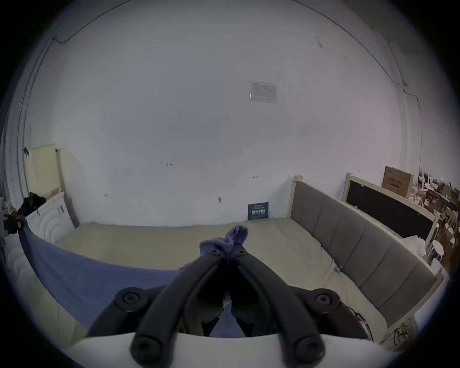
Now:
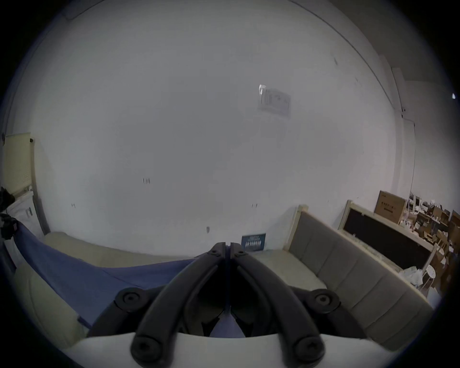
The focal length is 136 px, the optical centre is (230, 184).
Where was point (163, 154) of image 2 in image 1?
[181, 144]
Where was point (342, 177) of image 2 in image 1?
[337, 151]
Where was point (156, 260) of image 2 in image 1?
[179, 228]
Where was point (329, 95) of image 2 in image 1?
[314, 78]
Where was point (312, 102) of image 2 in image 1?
[298, 87]
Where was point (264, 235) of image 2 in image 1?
[267, 203]
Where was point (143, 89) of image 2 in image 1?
[158, 97]
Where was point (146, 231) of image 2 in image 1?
[170, 205]
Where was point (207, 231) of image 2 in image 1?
[219, 201]
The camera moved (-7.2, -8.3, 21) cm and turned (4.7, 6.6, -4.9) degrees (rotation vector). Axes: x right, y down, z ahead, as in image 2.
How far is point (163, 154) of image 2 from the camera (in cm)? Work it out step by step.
In image 1: (181, 144)
Lens distortion: too large to triangulate
Depth: about 60.8 cm
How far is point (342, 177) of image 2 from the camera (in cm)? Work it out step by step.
In image 1: (337, 151)
Lens distortion: too large to triangulate
Depth: about 94.9 cm
